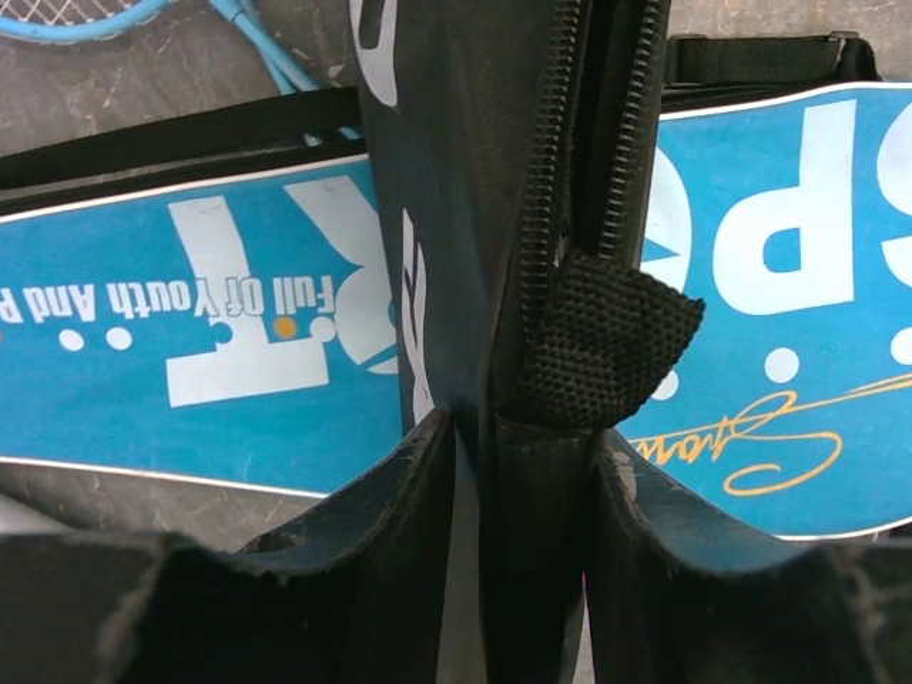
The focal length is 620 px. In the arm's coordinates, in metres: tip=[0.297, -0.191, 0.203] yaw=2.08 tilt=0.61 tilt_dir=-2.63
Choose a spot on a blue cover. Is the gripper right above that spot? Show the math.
Blue cover: at (154, 331)
Spot straight below the gripper: (514, 421)
Offset right in the image ~ -0.185 m
Offset up in the image ~ -0.019 m, ignoring height (the point only appears above the landing spot because of the viewpoint)
Image right, in the arm's axes = (cos(yaw), sin(yaw)) = (cos(2.08), sin(2.08)) = (-0.487, 0.873)
Image up, in the arm's axes = (-sin(yaw), cos(yaw)) = (-0.873, -0.487)
Move = offset right * image right + offset up * image up = -0.185 * (-0.487, 0.873) + (-0.019) * (-0.873, -0.487) = (0.107, -0.152) m
Goal = tip + move = (0.297, -0.191) + (0.107, -0.152) = (0.404, -0.343) m
Length of the move = sqrt(0.107**2 + (-0.152)**2) = 0.186 m
Lined up (within 0.02 m)? 0.186 >= 0.02, so no
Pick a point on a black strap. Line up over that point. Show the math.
Black strap: at (230, 128)
Spot straight below the gripper: (514, 421)
Offset right in the image ~ -0.138 m
Offset up in the image ~ 0.078 m
Image right, in the arm's axes = (cos(yaw), sin(yaw)) = (cos(2.08), sin(2.08)) = (-0.487, 0.873)
Image up, in the arm's axes = (-sin(yaw), cos(yaw)) = (-0.873, -0.487)
Move = offset right * image right + offset up * image up = -0.138 * (-0.487, 0.873) + 0.078 * (-0.873, -0.487) = (-0.001, -0.158) m
Goal = tip + move = (0.297, -0.191) + (-0.001, -0.158) = (0.296, -0.349) m
Length of the move = sqrt((-0.001)**2 + (-0.158)**2) = 0.158 m
Lined up already (within 0.02 m)? 0.158 >= 0.02, so no
